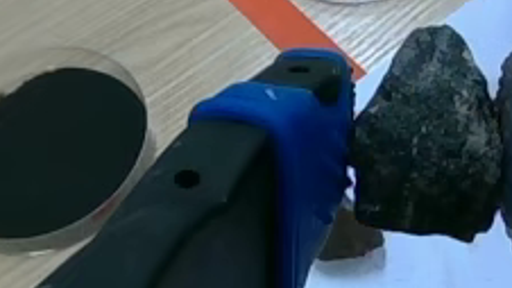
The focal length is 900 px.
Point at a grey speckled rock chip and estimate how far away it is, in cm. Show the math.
Position in the image: (424, 155)
Edge pixels: (427, 28), (427, 232)
Size in pixels = 232 - 28 = 204 px
Actual size ~ 3.2 cm
Distance = focal length * actual size / size in pixels = 900 * 3.2 / 204 = 14.1 cm
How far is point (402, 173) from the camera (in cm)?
13.3
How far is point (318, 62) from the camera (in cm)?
13.5
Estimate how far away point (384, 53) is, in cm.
37.0
